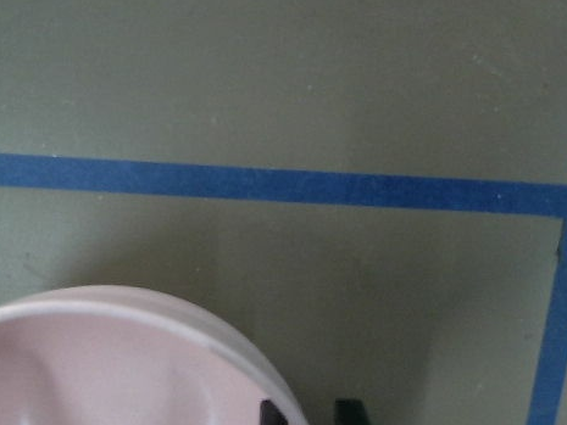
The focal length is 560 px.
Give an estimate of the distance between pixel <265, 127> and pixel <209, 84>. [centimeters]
2.1 cm
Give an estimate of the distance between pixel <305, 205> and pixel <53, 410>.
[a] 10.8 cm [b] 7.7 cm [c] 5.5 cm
[a]
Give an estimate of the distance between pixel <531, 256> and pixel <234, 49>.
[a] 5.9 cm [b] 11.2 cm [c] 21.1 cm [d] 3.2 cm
[b]
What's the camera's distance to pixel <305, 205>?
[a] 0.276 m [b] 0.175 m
[b]
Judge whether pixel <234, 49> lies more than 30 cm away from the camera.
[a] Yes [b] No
[b]
